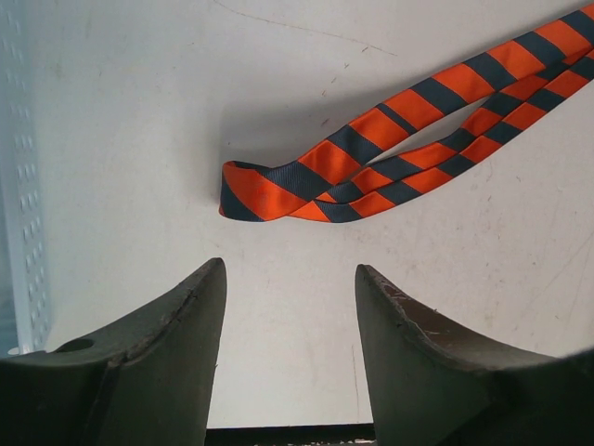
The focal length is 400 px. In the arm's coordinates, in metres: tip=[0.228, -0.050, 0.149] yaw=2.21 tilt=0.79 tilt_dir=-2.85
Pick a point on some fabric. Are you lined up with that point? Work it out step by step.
Fabric: at (535, 70)
Where the gripper would land if lowered vertically: (223, 220)
Offset right in the picture ≈ 0.272 m
Offset up in the picture ≈ 0.119 m
Picture right, in the arm's axes = (cos(yaw), sin(yaw)) = (cos(2.21), sin(2.21)) = (-0.597, 0.803)
Picture up, in the arm's axes = (-sin(yaw), cos(yaw)) = (-0.803, -0.597)
Move = offset right × picture right + offset up × picture up = 0.272 × (-0.597, 0.803) + 0.119 × (-0.803, -0.597) = (-0.258, 0.147) m
Goal = tip + move = (0.228, -0.050) + (-0.258, 0.147) = (-0.030, 0.097) m
Length of the move = √((-0.258)² + 0.147²) = 0.297 m
Lined up (within 0.02 m)? 0.297 ≥ 0.02, so no
